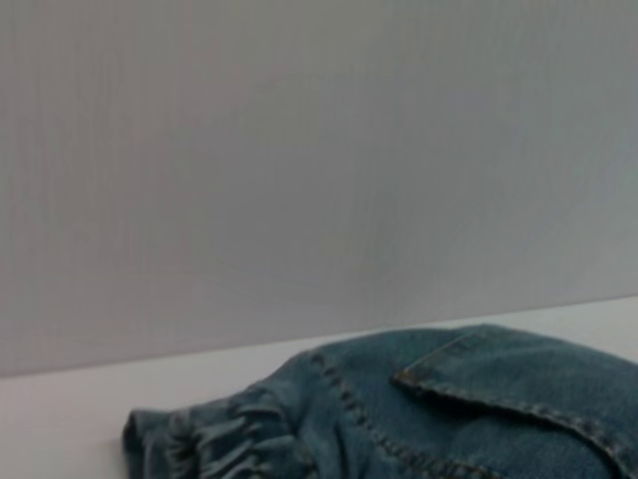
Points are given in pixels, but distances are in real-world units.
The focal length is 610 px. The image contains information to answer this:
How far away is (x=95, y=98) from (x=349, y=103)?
13.2 cm

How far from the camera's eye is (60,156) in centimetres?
28.9

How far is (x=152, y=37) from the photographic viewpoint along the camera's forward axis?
0.283 m

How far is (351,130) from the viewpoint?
1.122ft

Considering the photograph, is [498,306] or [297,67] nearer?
[297,67]

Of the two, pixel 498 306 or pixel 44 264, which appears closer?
pixel 44 264

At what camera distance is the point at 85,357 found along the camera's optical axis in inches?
13.34

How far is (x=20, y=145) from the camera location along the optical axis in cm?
28.1

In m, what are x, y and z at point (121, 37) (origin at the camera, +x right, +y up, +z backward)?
(-0.087, 0.093, -0.278)

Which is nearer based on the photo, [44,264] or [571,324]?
[44,264]

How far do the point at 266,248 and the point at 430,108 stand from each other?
0.413ft

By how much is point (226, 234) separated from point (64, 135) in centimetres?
9.7

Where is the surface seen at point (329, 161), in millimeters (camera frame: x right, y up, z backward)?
(10, 46, -345)

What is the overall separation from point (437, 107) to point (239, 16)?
128 mm

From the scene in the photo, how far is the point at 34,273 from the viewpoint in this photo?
308 mm

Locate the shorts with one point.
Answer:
(478,409)

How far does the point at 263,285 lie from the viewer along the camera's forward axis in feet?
1.190

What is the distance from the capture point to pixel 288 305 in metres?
0.375
